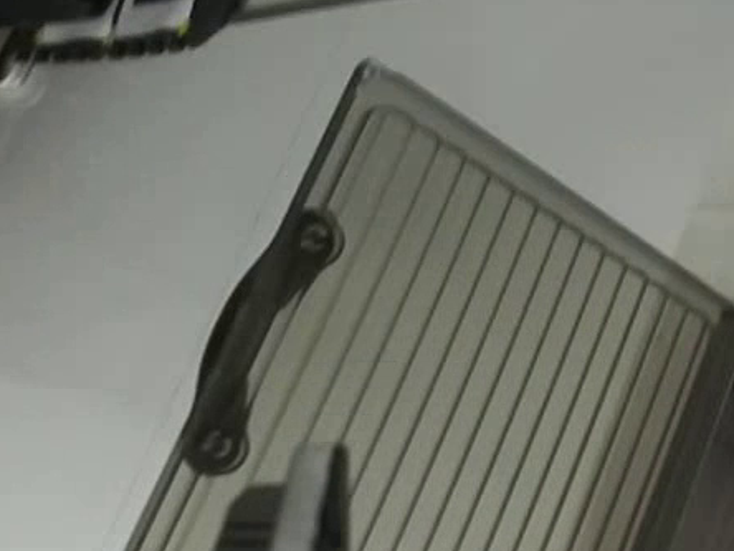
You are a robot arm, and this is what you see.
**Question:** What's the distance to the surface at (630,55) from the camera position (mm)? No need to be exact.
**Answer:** 1072 millimeters, roughly.

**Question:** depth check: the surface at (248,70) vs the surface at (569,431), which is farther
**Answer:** The surface at (248,70) is the more distant one.

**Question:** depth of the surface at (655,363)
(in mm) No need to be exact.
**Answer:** Roughly 476 millimeters.

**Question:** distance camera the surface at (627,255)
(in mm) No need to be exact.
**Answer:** The camera is 474 millimeters from the surface at (627,255).

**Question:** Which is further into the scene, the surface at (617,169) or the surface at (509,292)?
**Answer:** The surface at (617,169) is more distant.

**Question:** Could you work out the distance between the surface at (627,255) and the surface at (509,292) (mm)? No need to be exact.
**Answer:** Estimated: 56 millimeters.

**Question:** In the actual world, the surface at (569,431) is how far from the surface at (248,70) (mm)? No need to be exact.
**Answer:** Best guess: 1305 millimeters.

